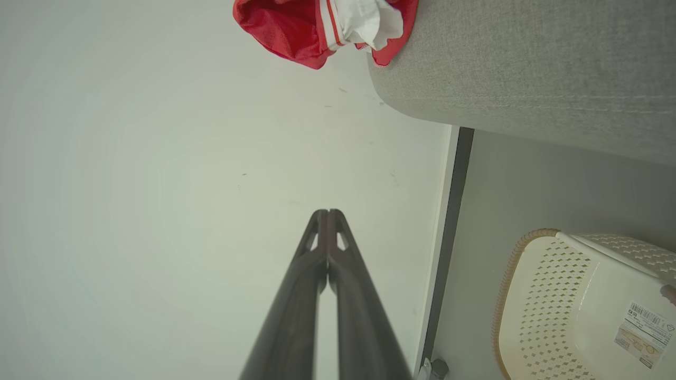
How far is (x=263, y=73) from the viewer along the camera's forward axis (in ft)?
1.78

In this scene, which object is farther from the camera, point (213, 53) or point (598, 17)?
point (213, 53)

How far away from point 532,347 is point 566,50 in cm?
53.1

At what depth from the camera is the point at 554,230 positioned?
1.098 feet

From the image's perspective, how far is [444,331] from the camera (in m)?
0.87

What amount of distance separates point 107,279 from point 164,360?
365mm

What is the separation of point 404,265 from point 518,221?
355mm

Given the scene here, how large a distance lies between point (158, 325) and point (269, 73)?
0.82 metres

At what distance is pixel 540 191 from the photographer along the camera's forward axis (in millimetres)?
494

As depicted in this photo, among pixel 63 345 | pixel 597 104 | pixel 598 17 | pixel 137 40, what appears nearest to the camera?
pixel 598 17

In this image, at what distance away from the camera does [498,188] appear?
602 mm

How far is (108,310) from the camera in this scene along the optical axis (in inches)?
29.05

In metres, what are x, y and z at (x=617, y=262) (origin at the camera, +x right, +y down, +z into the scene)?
(0.315, 0.058, 0.268)

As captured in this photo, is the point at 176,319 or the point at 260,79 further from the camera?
the point at 176,319

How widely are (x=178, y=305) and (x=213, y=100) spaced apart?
61.2 cm

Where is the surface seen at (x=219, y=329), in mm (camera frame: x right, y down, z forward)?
(-387, 393, 832)

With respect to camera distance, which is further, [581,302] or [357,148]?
[357,148]

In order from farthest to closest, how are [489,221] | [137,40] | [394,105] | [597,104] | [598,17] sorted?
[489,221]
[137,40]
[394,105]
[597,104]
[598,17]

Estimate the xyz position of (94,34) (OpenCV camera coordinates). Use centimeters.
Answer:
(-47.6, -34.5, 46.5)

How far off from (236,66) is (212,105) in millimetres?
99

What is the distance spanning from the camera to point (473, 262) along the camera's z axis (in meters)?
0.71

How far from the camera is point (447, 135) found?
0.65 meters

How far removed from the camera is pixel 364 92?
585mm
